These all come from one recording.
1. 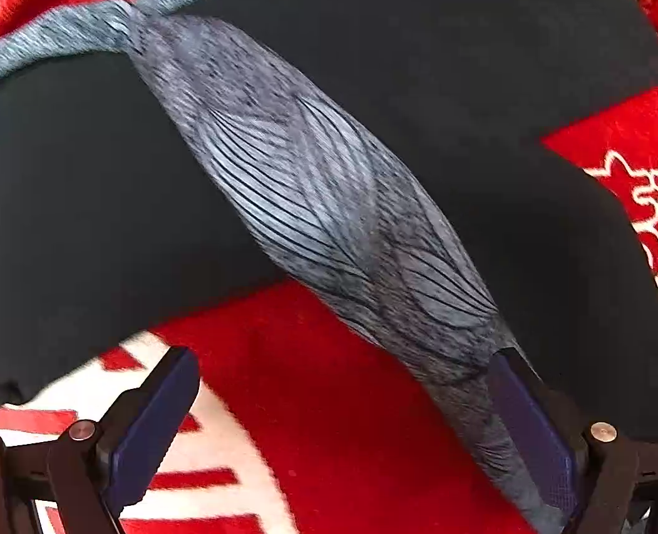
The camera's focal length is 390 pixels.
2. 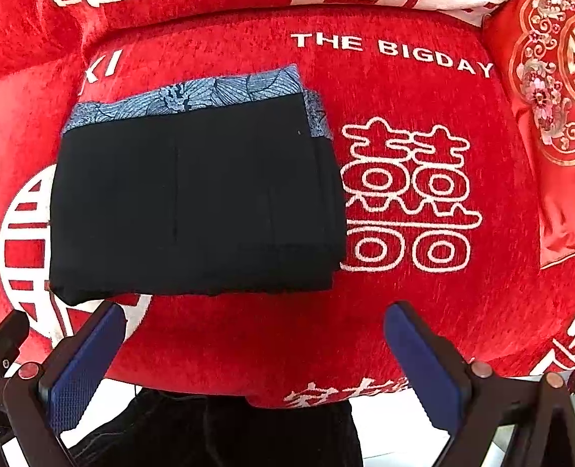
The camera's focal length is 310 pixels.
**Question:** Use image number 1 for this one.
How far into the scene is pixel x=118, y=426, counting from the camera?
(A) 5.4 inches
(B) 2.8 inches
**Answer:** B

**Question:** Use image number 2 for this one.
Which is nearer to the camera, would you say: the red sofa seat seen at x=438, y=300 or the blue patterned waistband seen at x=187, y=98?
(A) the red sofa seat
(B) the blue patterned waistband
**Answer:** B

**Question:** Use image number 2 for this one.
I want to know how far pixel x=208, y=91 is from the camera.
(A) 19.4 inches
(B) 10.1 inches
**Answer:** B

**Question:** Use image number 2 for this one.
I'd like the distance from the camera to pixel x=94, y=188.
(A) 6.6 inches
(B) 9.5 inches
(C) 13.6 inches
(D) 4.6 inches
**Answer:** B

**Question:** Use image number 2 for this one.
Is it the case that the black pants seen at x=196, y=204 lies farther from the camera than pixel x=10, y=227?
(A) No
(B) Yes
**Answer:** A

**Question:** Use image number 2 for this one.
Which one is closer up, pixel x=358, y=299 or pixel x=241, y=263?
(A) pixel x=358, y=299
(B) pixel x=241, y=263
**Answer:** B

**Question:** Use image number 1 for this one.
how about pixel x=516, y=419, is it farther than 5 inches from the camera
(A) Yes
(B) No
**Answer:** B

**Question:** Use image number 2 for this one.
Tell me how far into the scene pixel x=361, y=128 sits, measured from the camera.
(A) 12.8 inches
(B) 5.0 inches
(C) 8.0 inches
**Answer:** A

